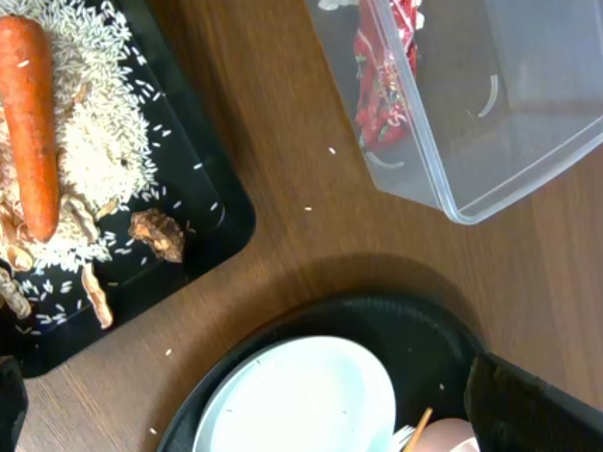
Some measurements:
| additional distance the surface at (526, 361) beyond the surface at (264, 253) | 0.168 metres |
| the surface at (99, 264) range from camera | 0.299 metres |
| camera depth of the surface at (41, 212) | 0.261 metres |
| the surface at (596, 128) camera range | 0.353 metres |
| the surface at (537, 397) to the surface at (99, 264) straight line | 0.282 metres |
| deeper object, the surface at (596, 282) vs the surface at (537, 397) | the surface at (596, 282) |
